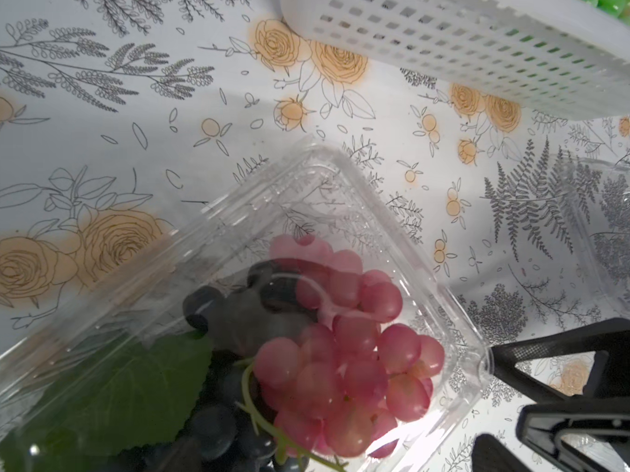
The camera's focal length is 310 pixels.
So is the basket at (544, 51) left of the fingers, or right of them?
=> right
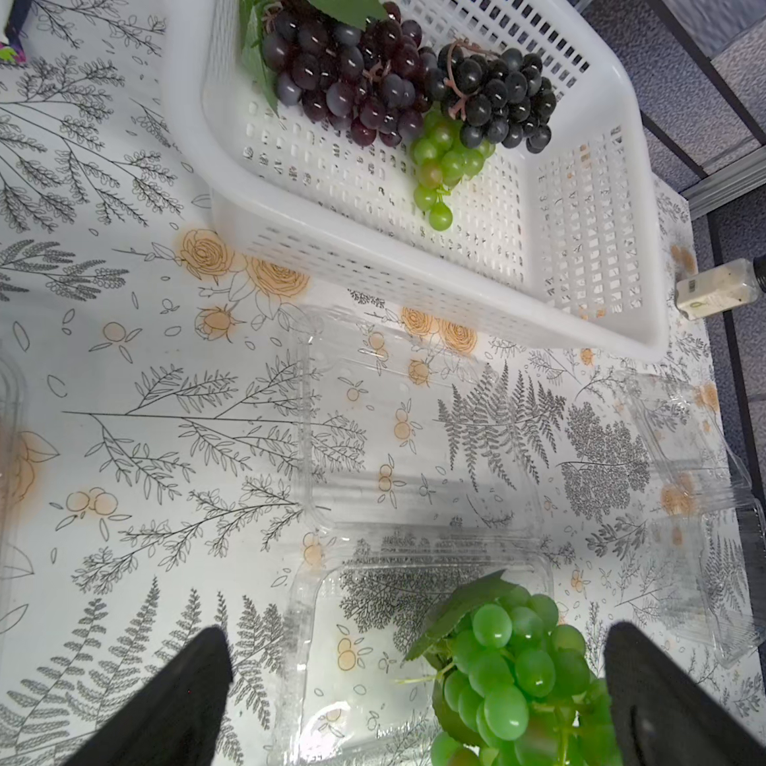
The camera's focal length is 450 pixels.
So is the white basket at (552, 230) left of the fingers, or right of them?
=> right
